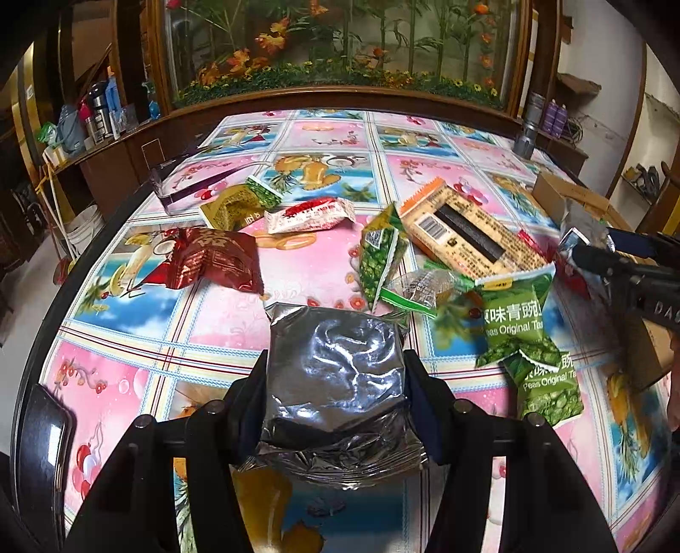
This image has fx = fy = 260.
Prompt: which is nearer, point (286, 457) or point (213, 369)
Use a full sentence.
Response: Looking at point (286, 457) and point (213, 369), what sits nearer the lens is point (286, 457).

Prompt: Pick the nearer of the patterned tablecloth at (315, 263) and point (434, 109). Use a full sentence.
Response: Between the patterned tablecloth at (315, 263) and point (434, 109), the lens is nearest to the patterned tablecloth at (315, 263).

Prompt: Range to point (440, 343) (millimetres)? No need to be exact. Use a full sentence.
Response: Point (440, 343) sits 142 mm from the camera.

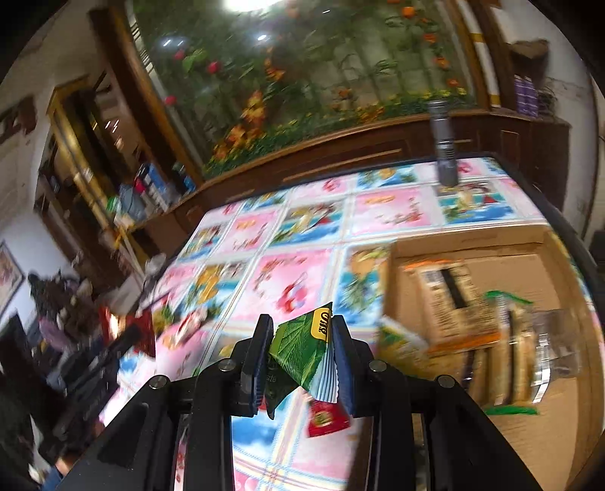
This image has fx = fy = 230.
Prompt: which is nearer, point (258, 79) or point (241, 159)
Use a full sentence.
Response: Looking at point (258, 79) and point (241, 159), what sits nearer the lens is point (258, 79).

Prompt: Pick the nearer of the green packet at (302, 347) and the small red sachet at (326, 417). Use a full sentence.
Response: Between the green packet at (302, 347) and the small red sachet at (326, 417), the lens is nearest to the green packet.

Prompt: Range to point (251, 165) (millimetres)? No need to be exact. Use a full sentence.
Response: Point (251, 165) sits 1211 mm from the camera.

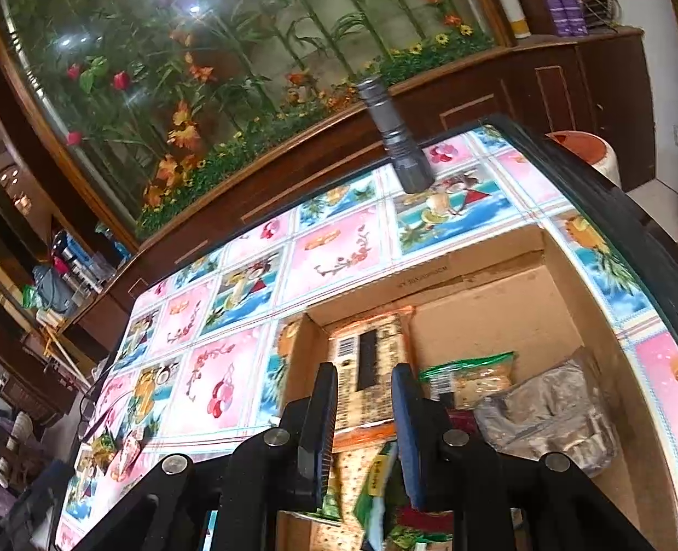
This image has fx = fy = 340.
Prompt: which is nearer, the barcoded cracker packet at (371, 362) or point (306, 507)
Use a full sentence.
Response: Looking at the barcoded cracker packet at (371, 362) and point (306, 507), what sits nearer the lens is point (306, 507).

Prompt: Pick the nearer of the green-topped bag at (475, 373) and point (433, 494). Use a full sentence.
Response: Between the green-topped bag at (475, 373) and point (433, 494), the lens is nearest to point (433, 494).

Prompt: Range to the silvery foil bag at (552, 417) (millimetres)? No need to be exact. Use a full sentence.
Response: The silvery foil bag at (552, 417) sits 121 mm from the camera.

